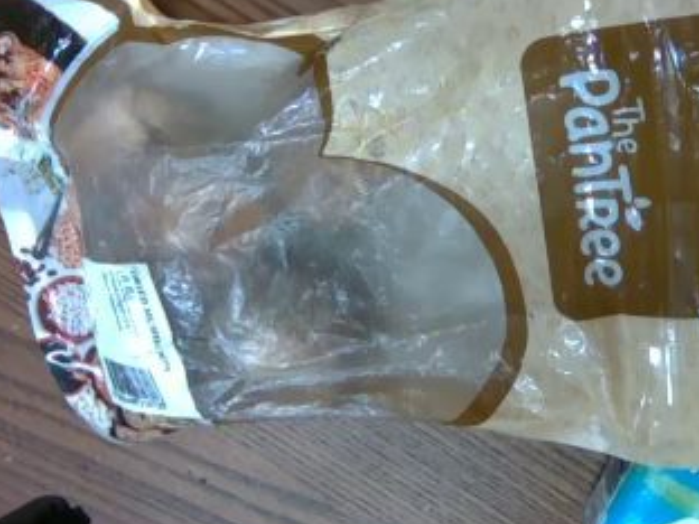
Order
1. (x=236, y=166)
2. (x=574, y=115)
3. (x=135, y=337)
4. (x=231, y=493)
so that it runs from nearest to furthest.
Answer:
(x=574, y=115) → (x=236, y=166) → (x=135, y=337) → (x=231, y=493)

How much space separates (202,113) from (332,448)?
0.119m

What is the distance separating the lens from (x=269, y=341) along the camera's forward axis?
7.74 inches

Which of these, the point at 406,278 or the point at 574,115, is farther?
the point at 406,278

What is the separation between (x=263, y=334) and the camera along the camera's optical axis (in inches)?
7.74

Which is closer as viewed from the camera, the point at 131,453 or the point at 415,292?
the point at 415,292

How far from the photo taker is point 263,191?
7.29 inches

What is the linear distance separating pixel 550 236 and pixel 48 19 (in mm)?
140

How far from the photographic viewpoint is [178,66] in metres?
0.191

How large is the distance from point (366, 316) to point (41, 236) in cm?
10.3

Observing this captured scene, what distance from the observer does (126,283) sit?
0.207 m

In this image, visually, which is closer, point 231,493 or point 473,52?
point 473,52

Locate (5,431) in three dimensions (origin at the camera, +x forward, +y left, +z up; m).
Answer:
(0.291, 0.125, -0.063)

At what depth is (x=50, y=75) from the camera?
0.676 ft

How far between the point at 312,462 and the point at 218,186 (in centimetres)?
10.8

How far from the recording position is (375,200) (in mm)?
182

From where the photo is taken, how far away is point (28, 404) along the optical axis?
0.929ft

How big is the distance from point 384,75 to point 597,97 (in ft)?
0.163

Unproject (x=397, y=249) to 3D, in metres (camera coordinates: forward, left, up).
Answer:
(0.185, -0.013, 0.003)

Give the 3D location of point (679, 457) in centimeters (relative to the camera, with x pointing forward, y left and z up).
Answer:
(17.7, -8.6, -5.1)

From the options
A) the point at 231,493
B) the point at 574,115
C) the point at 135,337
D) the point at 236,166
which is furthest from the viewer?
the point at 231,493

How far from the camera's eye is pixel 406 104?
0.173m

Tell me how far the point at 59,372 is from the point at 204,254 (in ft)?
0.278
